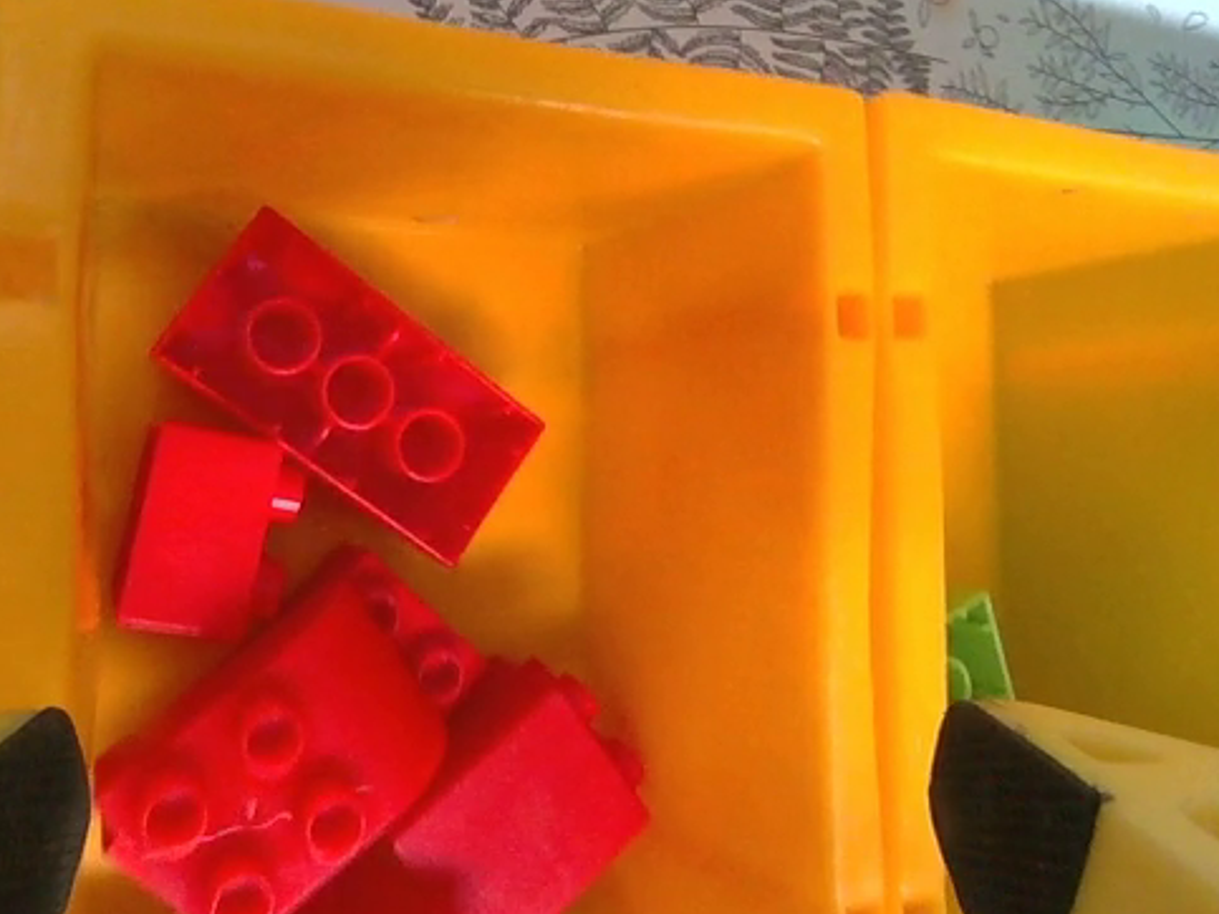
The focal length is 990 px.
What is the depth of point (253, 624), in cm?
16.0
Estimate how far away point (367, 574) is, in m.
0.172
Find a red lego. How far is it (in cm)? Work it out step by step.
Location: (286, 339)
Endpoints: (204, 278), (495, 496)
Size in the image = √((495 − 204)² + (496 − 278)²) = 364 px
Physical size ≈ 6.1 cm
Depth = focal length × physical size ÷ size in the image = 990 × 6.1 ÷ 364 = 16.6 cm
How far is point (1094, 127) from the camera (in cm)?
27.9
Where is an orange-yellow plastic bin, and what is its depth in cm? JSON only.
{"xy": [639, 238], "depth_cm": 18.9}
